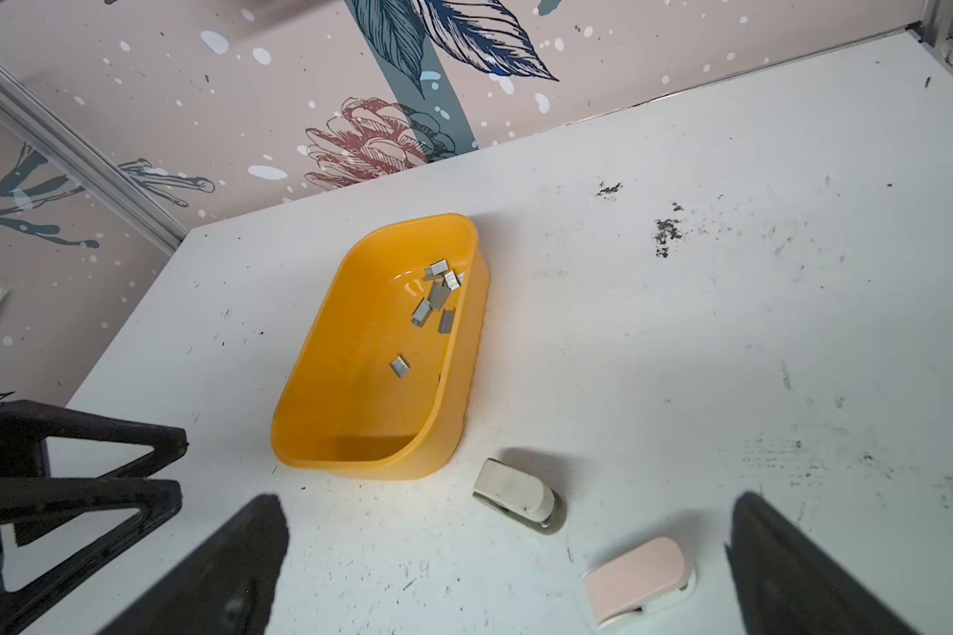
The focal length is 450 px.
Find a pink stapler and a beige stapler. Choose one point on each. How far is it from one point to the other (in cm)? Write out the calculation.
Pink stapler: pixel (638, 579), depth ≈ 25.3 cm
Beige stapler: pixel (519, 492), depth ≈ 30.2 cm
Gap in the image plane ≈ 6.9 cm
Depth gap = 30.2 - 25.3 = 4.9 cm
Straight-line distance = sqrt(gap in the image plane^2 + depth gap^2) = sqrt(6.9^2 + 4.9^2) = 8.5 cm
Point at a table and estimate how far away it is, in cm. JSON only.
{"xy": [840, 350], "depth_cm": 32.1}
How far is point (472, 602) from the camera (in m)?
0.307
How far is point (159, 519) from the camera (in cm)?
20.5
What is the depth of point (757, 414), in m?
0.315
